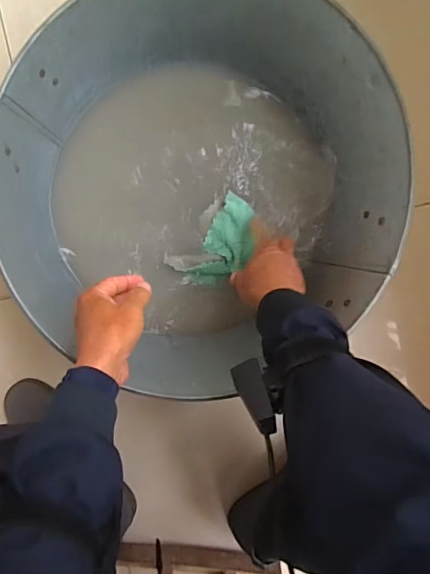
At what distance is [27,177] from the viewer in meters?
0.555

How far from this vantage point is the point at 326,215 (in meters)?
0.649

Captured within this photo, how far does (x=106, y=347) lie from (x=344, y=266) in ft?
1.111

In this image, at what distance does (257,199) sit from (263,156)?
0.058m

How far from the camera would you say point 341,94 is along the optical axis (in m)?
0.586

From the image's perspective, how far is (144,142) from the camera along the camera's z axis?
61.8cm

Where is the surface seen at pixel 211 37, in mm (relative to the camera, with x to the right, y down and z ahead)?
(-10, -323, 604)

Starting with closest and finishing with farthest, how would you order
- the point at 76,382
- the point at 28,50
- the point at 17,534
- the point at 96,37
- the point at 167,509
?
the point at 17,534 < the point at 76,382 < the point at 28,50 < the point at 96,37 < the point at 167,509

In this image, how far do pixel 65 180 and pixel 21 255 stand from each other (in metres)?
0.151

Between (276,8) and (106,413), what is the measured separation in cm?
48.8

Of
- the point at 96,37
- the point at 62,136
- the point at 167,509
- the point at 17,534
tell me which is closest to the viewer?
the point at 17,534

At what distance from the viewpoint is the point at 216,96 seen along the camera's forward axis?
0.621 m

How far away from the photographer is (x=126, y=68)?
0.607 m

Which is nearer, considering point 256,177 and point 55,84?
point 55,84

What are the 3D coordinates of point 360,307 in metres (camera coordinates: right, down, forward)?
(0.157, 0.024, 0.537)

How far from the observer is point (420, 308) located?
0.714 metres

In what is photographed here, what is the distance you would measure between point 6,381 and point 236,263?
15.39 inches

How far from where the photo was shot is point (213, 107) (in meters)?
0.622

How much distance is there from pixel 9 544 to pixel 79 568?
0.051 m

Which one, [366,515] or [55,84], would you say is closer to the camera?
[366,515]

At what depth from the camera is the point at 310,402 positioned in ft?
1.290

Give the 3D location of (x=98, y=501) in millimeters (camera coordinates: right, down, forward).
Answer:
(-88, 161, 324)

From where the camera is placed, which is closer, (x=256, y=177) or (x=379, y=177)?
(x=379, y=177)
